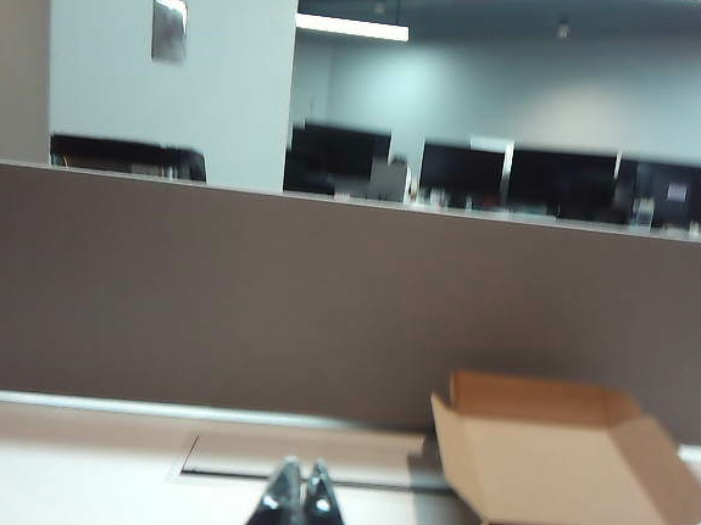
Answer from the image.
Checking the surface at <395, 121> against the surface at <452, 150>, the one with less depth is the surface at <452, 150>.
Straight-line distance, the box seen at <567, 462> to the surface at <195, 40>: 6.7 ft.
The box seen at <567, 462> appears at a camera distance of 2.1 ft.
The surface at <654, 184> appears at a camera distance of 10.5 ft.
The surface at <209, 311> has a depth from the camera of 2.5 ft.
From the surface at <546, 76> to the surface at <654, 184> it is 7.5 ft.
